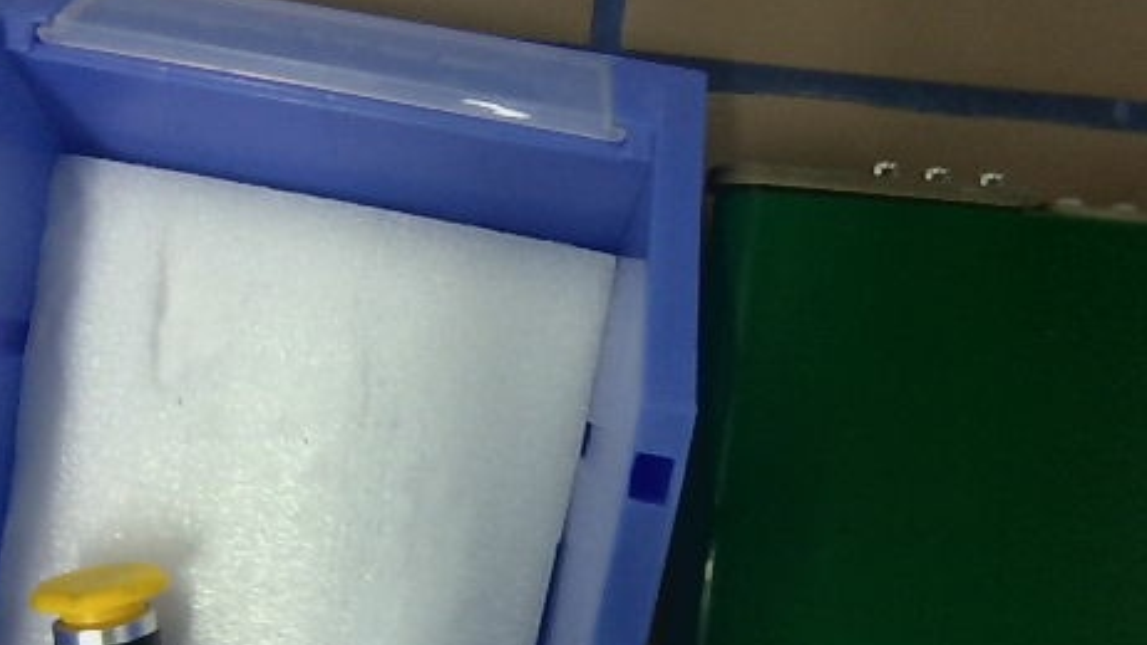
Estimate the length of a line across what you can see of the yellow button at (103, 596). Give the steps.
True size: about 3.5 cm
Edge pixels: (36, 607), (166, 586)
Apparent size = sqrt((166 - 36)^2 + (607 - 586)^2) = 132 px
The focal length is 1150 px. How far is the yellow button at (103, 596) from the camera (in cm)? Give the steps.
Depth = focal length * true size / apparent size = 1150 * 3.5 / 132 = 30.5 cm
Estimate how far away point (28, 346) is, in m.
0.352
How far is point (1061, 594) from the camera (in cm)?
30.9
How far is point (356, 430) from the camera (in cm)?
34.9
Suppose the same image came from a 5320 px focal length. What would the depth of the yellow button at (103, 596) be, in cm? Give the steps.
Depth = focal length * true size / apparent size = 5320 * 3.5 / 132 = 141.1 cm
